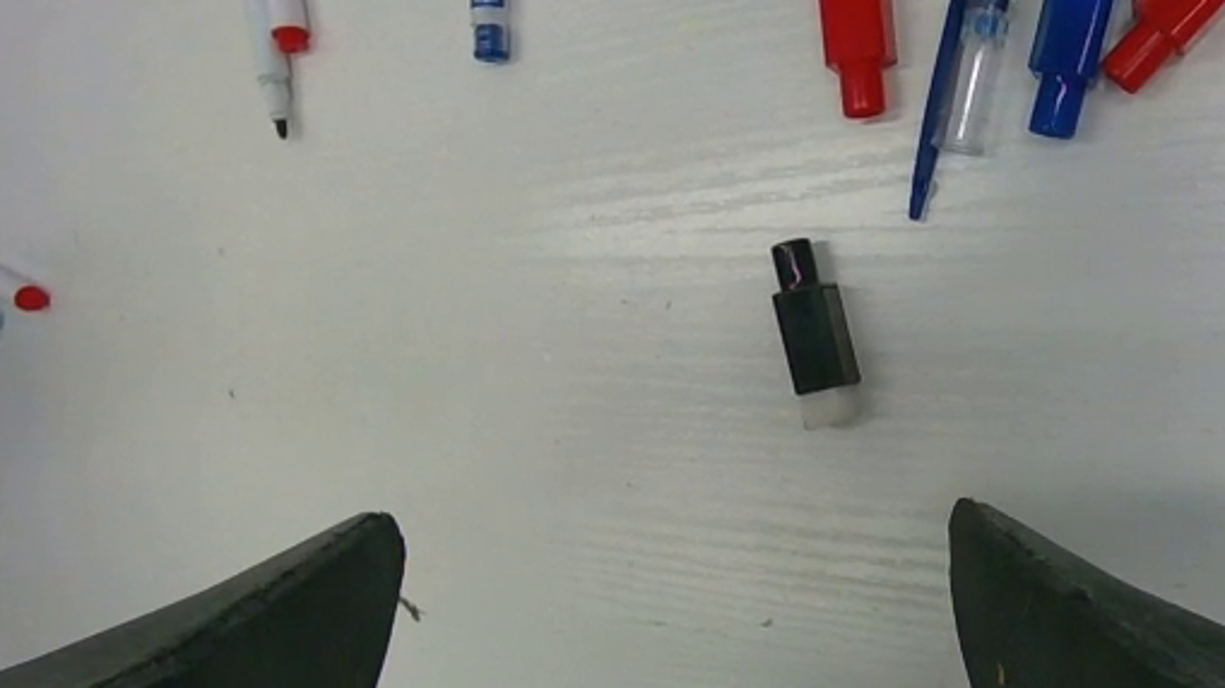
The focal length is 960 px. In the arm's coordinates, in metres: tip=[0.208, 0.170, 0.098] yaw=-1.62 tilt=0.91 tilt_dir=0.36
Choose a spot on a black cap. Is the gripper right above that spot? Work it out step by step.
Black cap: at (814, 330)
Where the gripper would land: (835, 472)
Error right in the picture ≈ 0.000 m
Error up in the picture ≈ 0.031 m
Picture right, in the arm's axes = (cos(yaw), sin(yaw)) = (cos(-1.62), sin(-1.62)) = (-0.049, -0.999)
Picture up, in the arm's axes = (-sin(yaw), cos(yaw)) = (0.999, -0.049)
Move = error right × picture right + error up × picture up = 0.000 × (-0.049, -0.999) + 0.031 × (0.999, -0.049) = (0.031, -0.002) m
New position = tip + move = (0.208, 0.170) + (0.031, -0.002) = (0.239, 0.168) m
Distance to move = √(0.031² + (-0.002)²) = 0.031 m
Lined up (within 0.02 m)? 0.031 ≥ 0.02, so no
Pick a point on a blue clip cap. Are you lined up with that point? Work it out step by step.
Blue clip cap: at (961, 66)
Where the gripper would land: (835, 472)
Error right in the picture ≈ 0.030 m
Error up in the picture ≈ 0.084 m
Picture right, in the arm's axes = (cos(yaw), sin(yaw)) = (cos(-1.62), sin(-1.62)) = (-0.049, -0.999)
Picture up, in the arm's axes = (-sin(yaw), cos(yaw)) = (0.999, -0.049)
Move = error right × picture right + error up × picture up = 0.030 × (-0.049, -0.999) + 0.084 × (0.999, -0.049) = (0.082, -0.034) m
New position = tip + move = (0.208, 0.170) + (0.082, -0.034) = (0.290, 0.136) m
Distance to move = √(0.082² + (-0.034)²) = 0.089 m
Lined up (within 0.02 m)? 0.089 ≥ 0.02, so no
